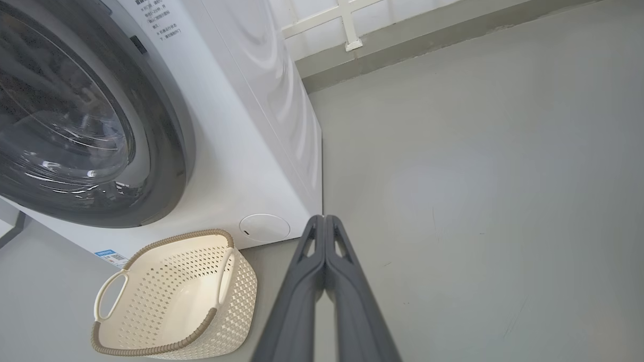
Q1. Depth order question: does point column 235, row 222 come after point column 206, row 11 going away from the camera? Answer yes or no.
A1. yes

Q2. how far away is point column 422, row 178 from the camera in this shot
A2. 581 mm

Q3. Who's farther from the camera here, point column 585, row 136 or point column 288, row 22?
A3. point column 288, row 22

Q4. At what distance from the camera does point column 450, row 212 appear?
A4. 499 mm

